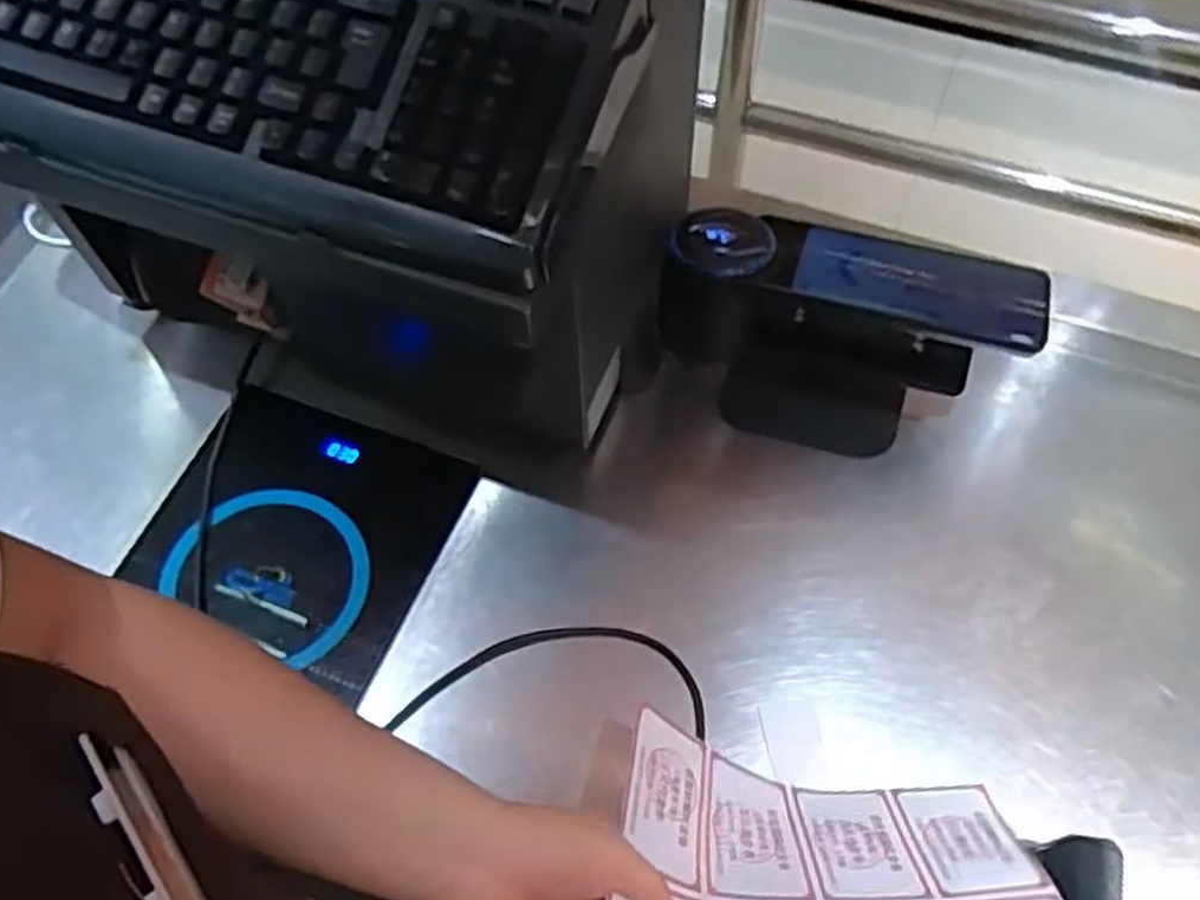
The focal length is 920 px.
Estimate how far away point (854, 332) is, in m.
0.58
